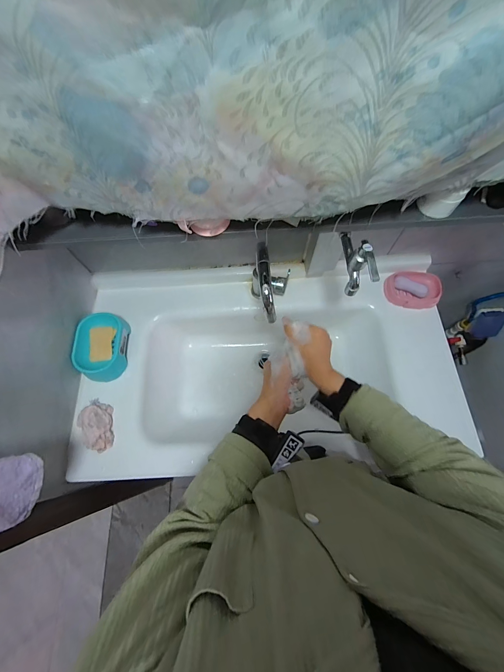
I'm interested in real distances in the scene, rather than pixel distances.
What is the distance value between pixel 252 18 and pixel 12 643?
1.970 metres

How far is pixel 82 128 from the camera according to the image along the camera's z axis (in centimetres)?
29.3

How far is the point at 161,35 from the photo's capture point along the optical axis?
0.232m

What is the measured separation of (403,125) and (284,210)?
15.6 cm

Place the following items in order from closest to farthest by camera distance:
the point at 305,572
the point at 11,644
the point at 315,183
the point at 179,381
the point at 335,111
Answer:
the point at 305,572 → the point at 335,111 → the point at 315,183 → the point at 179,381 → the point at 11,644

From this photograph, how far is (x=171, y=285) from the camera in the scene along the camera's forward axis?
2.433 ft

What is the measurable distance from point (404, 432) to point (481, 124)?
0.383m

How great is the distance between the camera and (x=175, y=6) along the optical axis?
0.706 feet

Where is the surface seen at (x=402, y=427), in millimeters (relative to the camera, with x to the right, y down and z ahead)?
(229, 138, 425)

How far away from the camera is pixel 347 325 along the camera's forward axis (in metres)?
0.770

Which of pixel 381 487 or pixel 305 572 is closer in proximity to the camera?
pixel 305 572

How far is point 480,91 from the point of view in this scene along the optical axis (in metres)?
0.253

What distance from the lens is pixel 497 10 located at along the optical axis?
0.713 feet

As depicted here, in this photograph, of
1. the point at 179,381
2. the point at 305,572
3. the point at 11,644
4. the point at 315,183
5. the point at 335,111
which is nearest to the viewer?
the point at 305,572

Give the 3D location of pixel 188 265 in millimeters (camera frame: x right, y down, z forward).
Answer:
(-170, -186, 744)

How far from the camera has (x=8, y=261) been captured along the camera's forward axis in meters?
0.499

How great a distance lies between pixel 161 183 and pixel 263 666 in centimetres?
44.7

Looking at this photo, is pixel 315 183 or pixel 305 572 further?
pixel 315 183

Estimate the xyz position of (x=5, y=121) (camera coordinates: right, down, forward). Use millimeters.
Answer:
(-261, -227, 296)

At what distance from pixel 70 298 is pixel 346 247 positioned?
0.614 m

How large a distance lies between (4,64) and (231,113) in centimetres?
20.2

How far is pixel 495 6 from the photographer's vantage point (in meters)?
0.216
